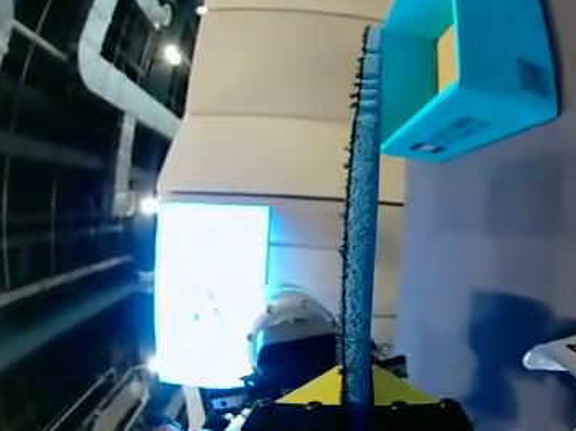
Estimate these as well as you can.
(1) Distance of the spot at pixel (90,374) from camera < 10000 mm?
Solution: yes
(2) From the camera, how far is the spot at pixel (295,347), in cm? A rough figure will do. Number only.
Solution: 23
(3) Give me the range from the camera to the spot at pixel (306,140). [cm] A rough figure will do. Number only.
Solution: 212
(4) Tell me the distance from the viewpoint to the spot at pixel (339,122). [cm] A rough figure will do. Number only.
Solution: 223
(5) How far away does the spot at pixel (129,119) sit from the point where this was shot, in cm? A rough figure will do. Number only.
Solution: 537
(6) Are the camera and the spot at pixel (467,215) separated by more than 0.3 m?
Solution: yes
